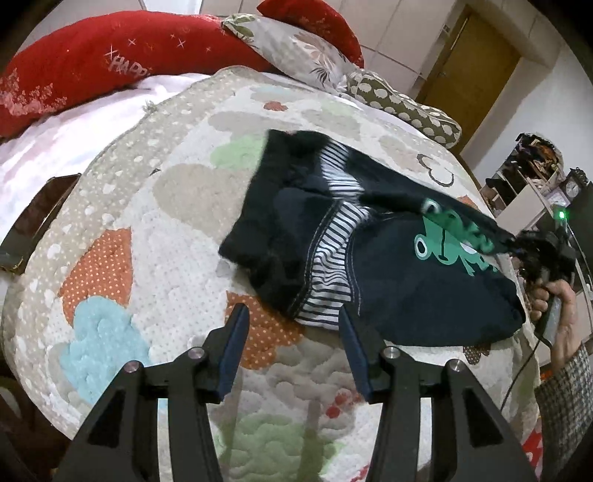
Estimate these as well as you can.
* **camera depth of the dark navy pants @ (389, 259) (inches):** 8.2
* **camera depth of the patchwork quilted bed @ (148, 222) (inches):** 6.9
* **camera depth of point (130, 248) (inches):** 6.1
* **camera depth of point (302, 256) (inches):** 6.8
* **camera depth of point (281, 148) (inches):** 9.4
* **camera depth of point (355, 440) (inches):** 4.8
